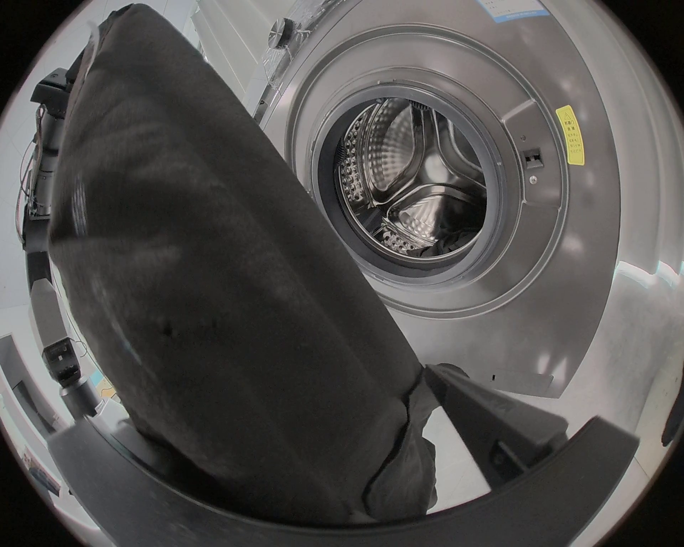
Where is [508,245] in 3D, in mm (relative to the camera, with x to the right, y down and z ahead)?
(197, -33, 174)

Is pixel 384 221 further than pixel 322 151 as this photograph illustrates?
Yes

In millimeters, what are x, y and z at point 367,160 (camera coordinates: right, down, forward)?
(75, -345, 509)

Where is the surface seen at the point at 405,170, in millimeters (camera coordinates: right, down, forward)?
(178, -292, 466)

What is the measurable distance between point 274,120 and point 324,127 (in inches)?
5.20

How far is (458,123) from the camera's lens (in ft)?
0.452

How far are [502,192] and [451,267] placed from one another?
0.436 feet

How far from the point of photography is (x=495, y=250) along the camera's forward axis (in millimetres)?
189

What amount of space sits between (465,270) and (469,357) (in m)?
0.203

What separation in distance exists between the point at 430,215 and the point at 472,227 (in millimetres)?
130

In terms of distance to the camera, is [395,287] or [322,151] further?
[395,287]

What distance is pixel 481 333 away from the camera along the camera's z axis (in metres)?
0.260

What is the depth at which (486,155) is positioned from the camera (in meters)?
0.139

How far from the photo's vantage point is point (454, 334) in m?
0.304

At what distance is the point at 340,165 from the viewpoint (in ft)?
1.117

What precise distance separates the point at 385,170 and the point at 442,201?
0.192 meters

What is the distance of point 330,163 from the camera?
312mm

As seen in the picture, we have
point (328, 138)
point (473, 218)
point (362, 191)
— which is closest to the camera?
point (328, 138)

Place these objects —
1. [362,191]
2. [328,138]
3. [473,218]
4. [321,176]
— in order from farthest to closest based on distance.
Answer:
[362,191], [473,218], [321,176], [328,138]

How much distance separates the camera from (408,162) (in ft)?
1.460

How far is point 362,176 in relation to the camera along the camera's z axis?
56.9 centimetres

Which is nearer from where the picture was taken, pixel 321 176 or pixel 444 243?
pixel 321 176

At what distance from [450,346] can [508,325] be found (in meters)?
0.136
